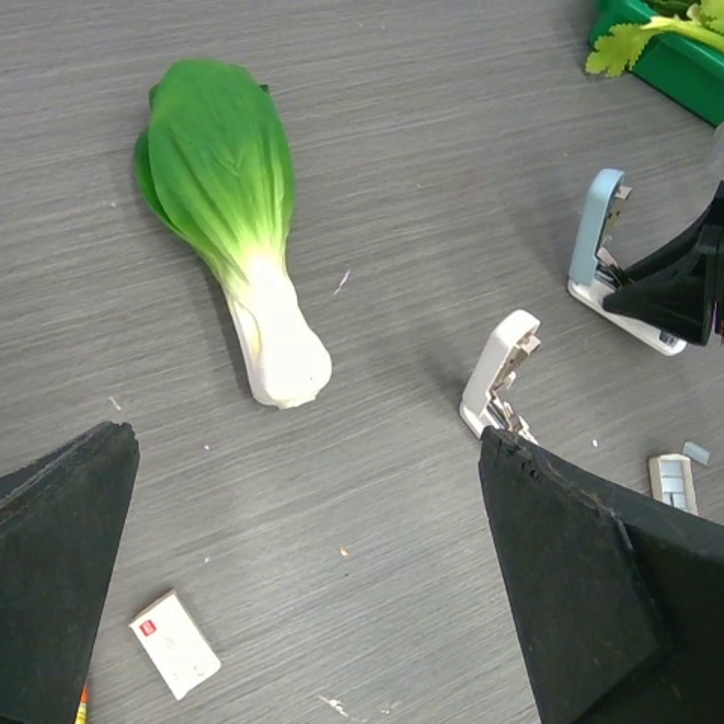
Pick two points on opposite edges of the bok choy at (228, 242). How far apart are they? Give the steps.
Real size: about 22.8 cm
Edges: (193, 59), (259, 399)
Size in pixels = sqrt((259 - 193)^2 + (399 - 59)^2) = 346 px
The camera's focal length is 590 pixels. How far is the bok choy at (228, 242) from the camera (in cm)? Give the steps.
Depth = focal length * real size / size in pixels = 590 * 22.8 / 346 = 38.9 cm
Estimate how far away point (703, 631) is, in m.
0.064
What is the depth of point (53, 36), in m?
0.443
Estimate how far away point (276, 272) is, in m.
0.388
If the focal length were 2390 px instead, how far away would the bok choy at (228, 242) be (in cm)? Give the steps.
Depth = focal length * real size / size in pixels = 2390 * 22.8 / 346 = 157.5 cm
